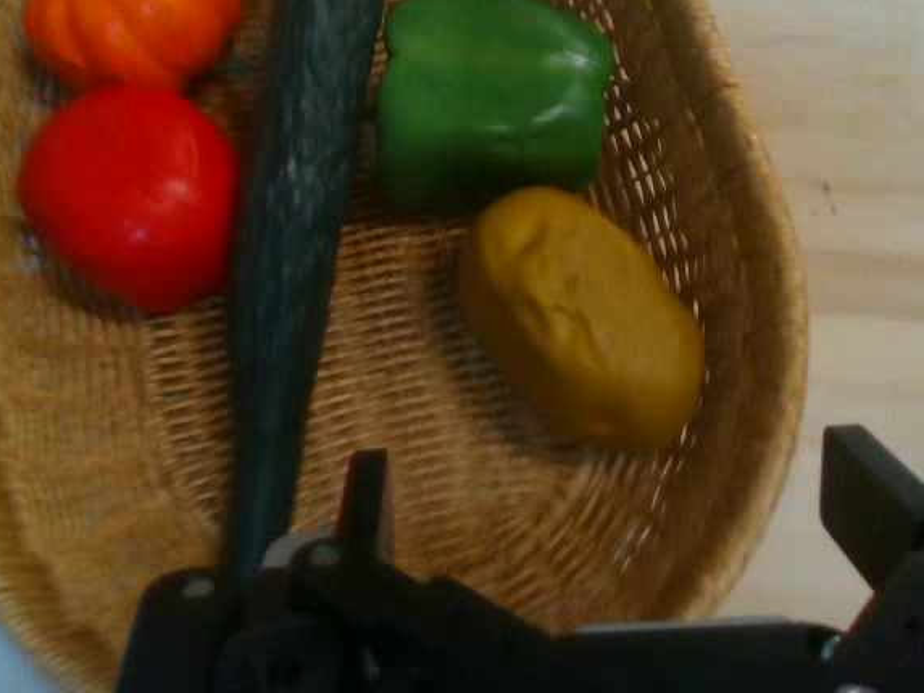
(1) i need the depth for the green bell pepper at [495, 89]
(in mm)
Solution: 316 mm
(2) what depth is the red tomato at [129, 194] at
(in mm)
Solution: 321 mm
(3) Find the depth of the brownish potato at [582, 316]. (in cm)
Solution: 29.6 cm
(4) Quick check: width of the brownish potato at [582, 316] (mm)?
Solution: 61 mm
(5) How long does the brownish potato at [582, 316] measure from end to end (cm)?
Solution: 9.3 cm
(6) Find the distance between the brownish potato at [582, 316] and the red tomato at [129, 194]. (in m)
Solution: 0.152 m
